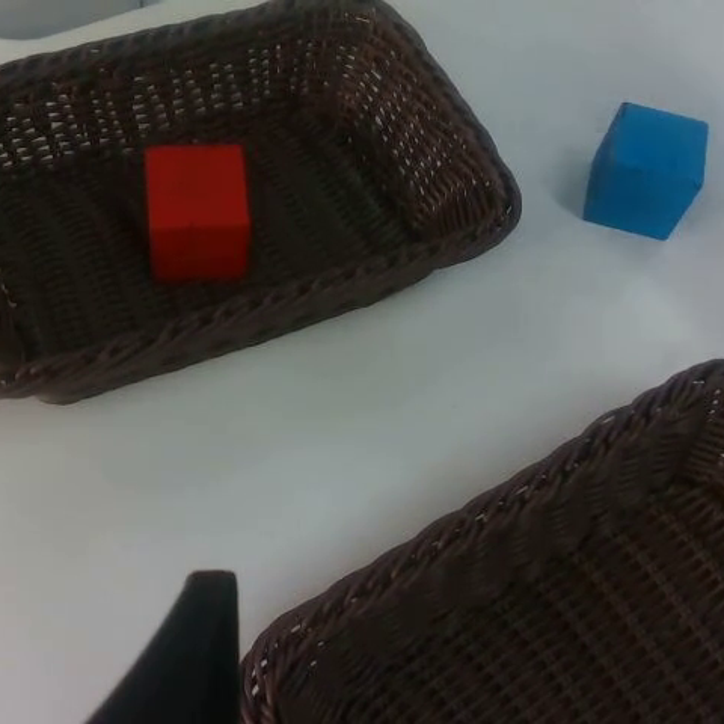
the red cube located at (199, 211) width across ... 5.0 cm
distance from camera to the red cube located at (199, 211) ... 44.8 cm
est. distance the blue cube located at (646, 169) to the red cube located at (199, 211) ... 24.5 cm
